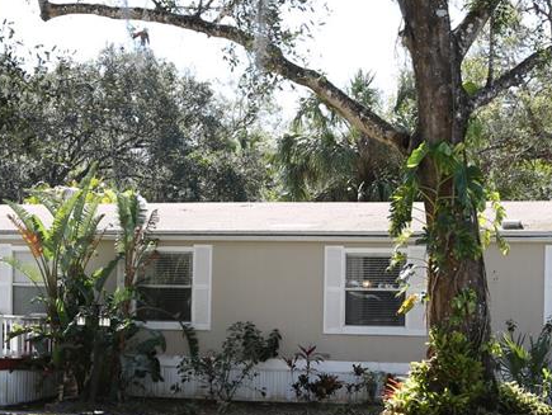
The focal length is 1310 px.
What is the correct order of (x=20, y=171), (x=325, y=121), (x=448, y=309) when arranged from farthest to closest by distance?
1. (x=20, y=171)
2. (x=325, y=121)
3. (x=448, y=309)

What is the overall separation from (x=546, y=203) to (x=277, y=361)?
541 cm

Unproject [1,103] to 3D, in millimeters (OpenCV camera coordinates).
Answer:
(-2429, -918, 11686)

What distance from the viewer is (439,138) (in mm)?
16336

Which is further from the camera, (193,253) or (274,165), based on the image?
(274,165)

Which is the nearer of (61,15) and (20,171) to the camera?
(61,15)

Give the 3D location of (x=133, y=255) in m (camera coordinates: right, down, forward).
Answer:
(-2.20, 0.75, 20.23)

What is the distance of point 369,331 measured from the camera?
20.1m

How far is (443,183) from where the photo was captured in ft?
52.7

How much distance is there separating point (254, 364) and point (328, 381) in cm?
124

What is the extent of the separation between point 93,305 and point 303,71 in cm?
530

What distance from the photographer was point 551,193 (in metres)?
32.5

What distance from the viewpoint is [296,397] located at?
20296 mm

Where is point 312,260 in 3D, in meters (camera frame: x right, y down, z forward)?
(0.57, 0.83, 20.47)

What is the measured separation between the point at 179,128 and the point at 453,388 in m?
25.4

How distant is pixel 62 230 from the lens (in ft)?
64.4

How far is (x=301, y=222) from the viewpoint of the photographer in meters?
21.0

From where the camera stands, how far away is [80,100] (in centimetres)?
3849

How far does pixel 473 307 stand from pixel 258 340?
16.8ft

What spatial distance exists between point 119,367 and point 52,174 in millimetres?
21576

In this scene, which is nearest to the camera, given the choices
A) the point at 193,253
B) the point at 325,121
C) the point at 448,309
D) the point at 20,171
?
the point at 448,309

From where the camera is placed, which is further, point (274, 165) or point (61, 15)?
point (274, 165)

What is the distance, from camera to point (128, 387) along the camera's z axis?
20.5 m
